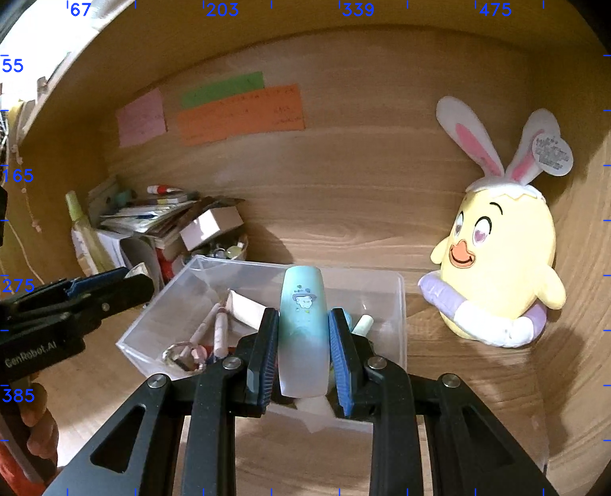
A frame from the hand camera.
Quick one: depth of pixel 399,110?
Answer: 9.9 in
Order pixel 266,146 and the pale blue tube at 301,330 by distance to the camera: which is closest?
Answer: The pale blue tube at 301,330
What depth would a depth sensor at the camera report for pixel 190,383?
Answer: 2.7 in
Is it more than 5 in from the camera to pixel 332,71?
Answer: Yes
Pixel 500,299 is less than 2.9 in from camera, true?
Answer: No
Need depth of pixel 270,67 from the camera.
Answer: 10.1 in
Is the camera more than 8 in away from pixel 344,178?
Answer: Yes
